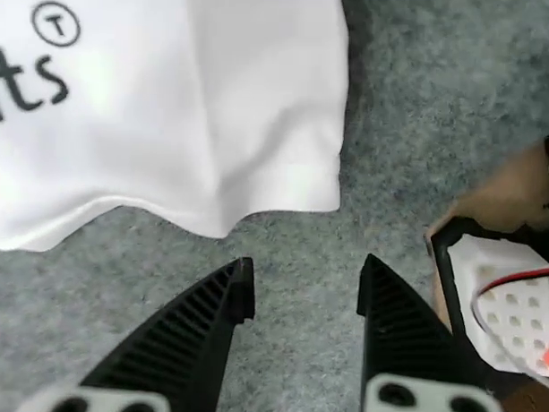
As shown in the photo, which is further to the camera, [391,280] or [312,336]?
[312,336]

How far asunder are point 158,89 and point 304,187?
2.57 inches

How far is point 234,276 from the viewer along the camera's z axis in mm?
123

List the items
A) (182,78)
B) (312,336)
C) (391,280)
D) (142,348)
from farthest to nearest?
(312,336)
(182,78)
(391,280)
(142,348)

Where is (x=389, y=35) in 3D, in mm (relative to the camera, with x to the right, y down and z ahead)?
(39, -58, 139)

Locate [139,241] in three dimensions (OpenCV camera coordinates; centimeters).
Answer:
(-5.7, 1.5, 17.1)

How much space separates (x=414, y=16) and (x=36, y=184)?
153mm

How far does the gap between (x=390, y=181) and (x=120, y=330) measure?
138 millimetres

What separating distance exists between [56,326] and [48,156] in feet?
0.275

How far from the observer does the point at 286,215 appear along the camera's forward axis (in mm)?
165

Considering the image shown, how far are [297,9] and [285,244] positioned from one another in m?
0.089

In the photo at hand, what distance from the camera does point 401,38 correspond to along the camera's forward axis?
0.459ft

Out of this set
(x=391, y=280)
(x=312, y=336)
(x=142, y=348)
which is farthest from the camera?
(x=312, y=336)

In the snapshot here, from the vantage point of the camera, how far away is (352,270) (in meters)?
0.175

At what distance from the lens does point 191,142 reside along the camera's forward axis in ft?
0.505

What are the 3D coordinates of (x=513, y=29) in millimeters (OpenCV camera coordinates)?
(80, -59, 138)

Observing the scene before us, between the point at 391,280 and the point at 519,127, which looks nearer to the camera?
the point at 391,280

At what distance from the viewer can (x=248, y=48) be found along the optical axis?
0.463ft

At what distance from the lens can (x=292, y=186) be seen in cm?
16.1

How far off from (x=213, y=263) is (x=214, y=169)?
0.139 ft

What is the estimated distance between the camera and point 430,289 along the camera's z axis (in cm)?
17.9

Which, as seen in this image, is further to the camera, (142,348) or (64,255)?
(64,255)

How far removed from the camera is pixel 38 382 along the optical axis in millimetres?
204
